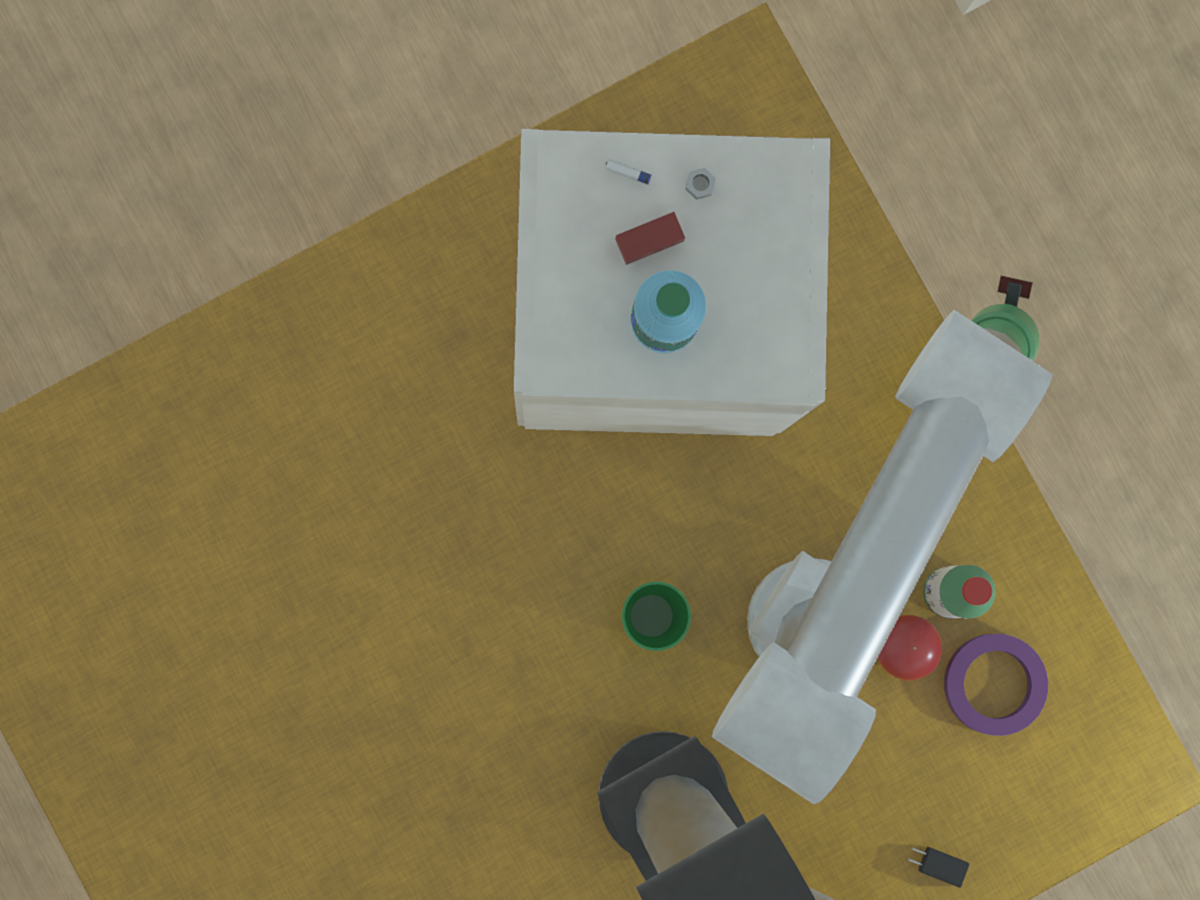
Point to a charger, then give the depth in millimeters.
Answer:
(942, 866), 2497 millimeters

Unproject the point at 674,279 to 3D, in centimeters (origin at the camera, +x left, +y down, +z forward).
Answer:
(-6.7, -15.4, 203.8)

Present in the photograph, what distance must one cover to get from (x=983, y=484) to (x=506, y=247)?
1.977 feet

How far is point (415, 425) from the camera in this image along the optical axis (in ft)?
8.333

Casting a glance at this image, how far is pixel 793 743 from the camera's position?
208.7 centimetres

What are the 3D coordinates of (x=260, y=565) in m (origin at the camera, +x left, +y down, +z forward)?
(0.380, 0.129, 2.524)

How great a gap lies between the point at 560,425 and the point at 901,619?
43.3cm

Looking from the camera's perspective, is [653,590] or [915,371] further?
[653,590]

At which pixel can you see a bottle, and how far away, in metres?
(959, 591), 2.394 metres

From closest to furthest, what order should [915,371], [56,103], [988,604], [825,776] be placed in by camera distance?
1. [825,776]
2. [915,371]
3. [988,604]
4. [56,103]

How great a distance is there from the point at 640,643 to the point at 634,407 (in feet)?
1.036

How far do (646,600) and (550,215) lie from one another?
55.2cm

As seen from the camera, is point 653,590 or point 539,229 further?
point 653,590

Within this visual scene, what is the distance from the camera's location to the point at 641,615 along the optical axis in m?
2.528

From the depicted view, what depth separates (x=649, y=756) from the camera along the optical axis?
8.157 ft

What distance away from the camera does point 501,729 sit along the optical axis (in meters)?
2.519

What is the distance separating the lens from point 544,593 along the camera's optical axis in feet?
8.303

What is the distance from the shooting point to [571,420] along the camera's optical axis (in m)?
2.411

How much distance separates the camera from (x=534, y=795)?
2.515 m
